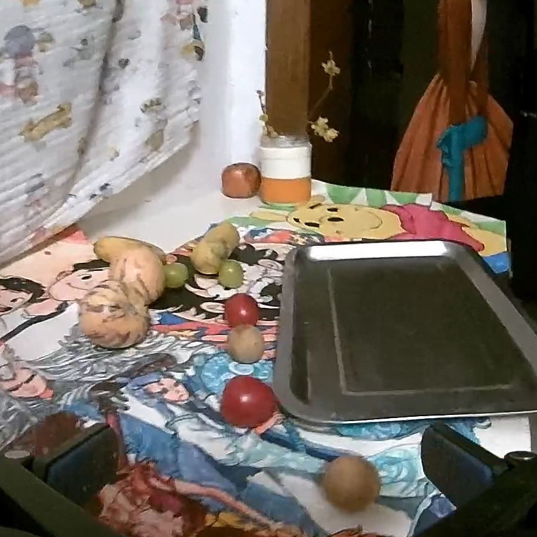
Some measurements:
In three-dimensional space, how far apart are the cartoon posters @ (151, 422) and the larger red fruit @ (246, 400)? 57 millimetres
whats closer to the camera the small red fruit @ (241, 310) or the tan ball-shaped fruit @ (348, 481) the tan ball-shaped fruit
Quick check: how far is the knobbly yellow fruit @ (214, 248) from the reddish apple-like fruit @ (240, 179)? 357 millimetres
Which object lies further away from the lens, the metal tray or the larger red fruit @ (246, 400)? the metal tray
